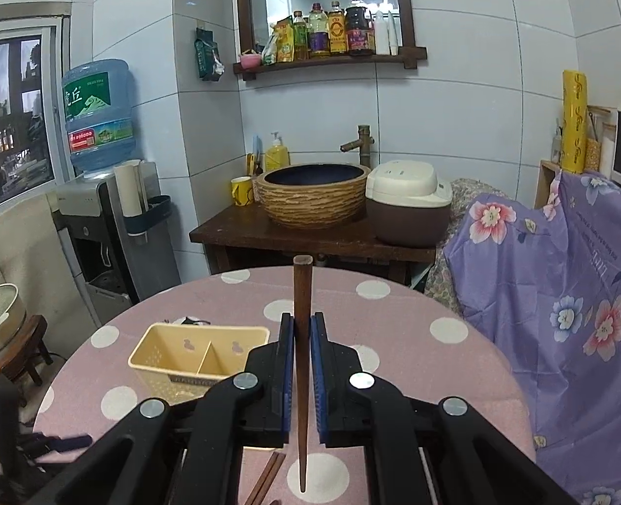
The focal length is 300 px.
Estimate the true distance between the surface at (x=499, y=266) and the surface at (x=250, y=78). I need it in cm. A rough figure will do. My estimate is 116 centimetres.
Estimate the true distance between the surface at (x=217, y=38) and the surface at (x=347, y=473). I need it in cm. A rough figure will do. My estimate is 136 centimetres.
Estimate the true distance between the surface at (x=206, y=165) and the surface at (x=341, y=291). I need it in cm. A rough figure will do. My estimate is 74 centimetres.
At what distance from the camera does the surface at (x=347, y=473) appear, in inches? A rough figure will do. Its depth is about 11 inches.
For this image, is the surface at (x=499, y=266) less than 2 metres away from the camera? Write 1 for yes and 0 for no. 1
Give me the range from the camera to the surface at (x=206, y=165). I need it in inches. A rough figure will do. Close to 41 inches.
